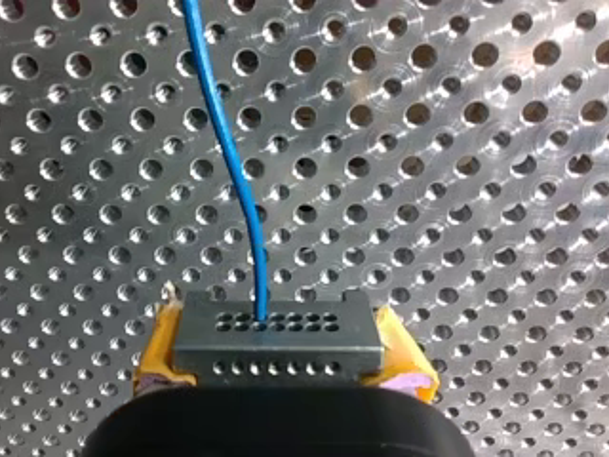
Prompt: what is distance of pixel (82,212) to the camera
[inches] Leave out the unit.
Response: 9.1

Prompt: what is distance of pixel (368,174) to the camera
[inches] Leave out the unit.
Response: 8.7

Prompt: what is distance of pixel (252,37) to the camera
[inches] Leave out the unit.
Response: 7.7

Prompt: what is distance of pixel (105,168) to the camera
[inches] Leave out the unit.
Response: 8.9

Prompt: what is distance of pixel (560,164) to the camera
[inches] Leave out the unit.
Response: 8.6

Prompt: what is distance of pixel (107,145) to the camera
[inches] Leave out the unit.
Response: 8.6

